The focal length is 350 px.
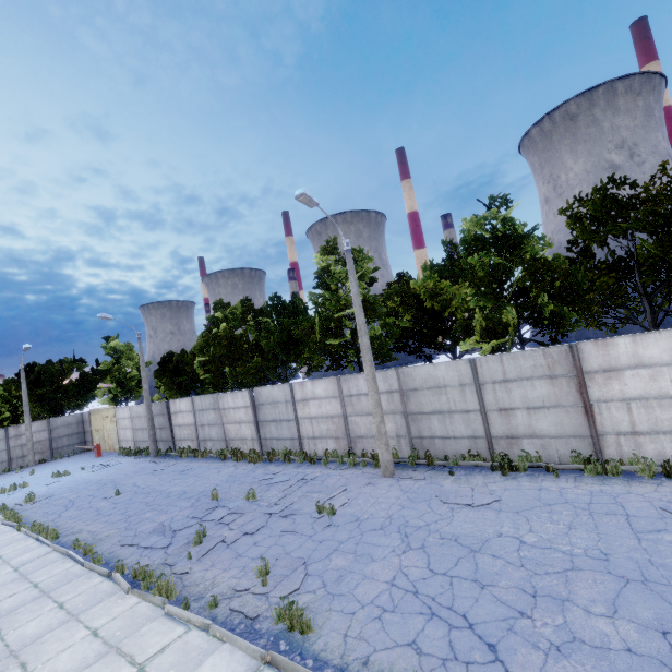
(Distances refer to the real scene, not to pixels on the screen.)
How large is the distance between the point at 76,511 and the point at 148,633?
38.4 ft

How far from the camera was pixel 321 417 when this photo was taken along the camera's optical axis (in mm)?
16749

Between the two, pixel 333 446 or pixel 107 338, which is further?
pixel 107 338

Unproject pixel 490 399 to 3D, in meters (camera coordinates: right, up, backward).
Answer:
(5.36, -2.23, -12.18)

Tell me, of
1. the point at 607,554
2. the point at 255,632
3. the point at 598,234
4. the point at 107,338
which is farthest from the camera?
the point at 107,338

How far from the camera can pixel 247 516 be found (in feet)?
37.0

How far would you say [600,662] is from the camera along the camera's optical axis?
15.2ft

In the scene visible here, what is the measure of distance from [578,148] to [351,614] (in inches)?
3282

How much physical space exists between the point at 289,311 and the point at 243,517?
12.5m

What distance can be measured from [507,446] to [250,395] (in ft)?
42.3

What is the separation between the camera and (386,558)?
25.5ft

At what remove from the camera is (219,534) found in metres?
10.5

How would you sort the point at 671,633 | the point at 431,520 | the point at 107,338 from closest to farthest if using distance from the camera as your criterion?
the point at 671,633 < the point at 431,520 < the point at 107,338

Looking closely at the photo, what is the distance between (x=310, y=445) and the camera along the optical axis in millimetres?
17243

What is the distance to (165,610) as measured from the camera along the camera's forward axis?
23.6 ft

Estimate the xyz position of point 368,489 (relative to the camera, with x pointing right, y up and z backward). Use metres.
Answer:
(1.09, -5.21, -11.89)

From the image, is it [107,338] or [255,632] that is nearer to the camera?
[255,632]

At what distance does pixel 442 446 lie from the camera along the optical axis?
13.3 m

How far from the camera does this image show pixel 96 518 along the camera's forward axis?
13.8 meters

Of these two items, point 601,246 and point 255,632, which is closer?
point 255,632

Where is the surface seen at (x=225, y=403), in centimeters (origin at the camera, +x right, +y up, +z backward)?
(-658, -400, -2071)

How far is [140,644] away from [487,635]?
237 inches

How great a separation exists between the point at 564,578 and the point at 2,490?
2878 cm
